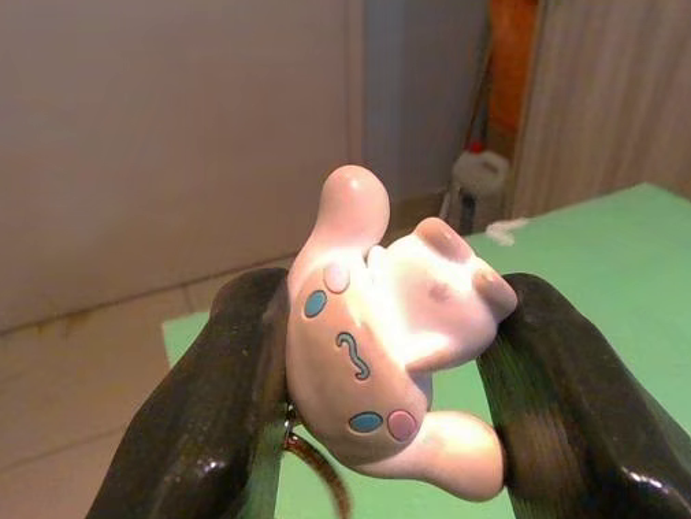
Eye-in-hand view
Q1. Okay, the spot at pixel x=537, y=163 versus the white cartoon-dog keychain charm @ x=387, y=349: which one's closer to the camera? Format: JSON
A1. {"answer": "white cartoon-dog keychain charm @ x=387, y=349"}

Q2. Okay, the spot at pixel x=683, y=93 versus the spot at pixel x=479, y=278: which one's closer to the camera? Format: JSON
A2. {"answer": "spot at pixel x=479, y=278"}

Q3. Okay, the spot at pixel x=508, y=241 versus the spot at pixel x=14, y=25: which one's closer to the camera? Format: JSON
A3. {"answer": "spot at pixel x=508, y=241"}

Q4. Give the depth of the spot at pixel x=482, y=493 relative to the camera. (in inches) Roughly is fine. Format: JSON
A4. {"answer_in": 3}

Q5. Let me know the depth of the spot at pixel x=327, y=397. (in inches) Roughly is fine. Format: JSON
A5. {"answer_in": 3}

